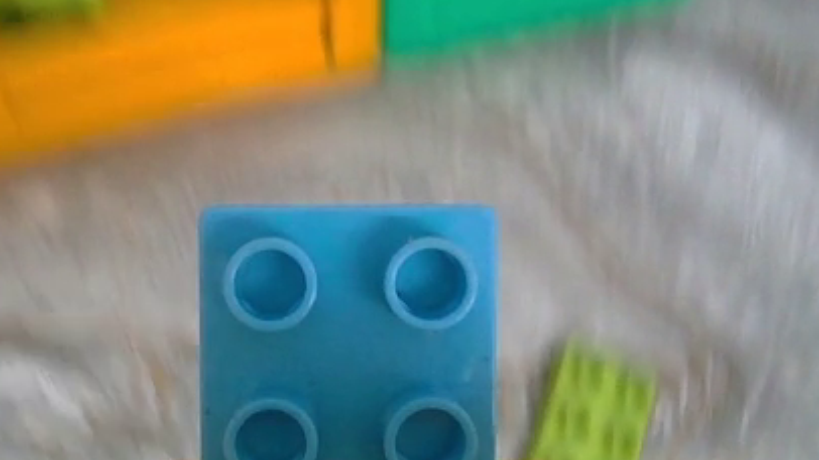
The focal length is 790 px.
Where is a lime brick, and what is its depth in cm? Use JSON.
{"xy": [592, 424], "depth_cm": 23.9}
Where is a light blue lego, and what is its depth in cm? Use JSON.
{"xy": [349, 420], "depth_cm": 7.9}
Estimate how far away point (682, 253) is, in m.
0.275
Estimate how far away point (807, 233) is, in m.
0.289
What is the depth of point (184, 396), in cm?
22.6
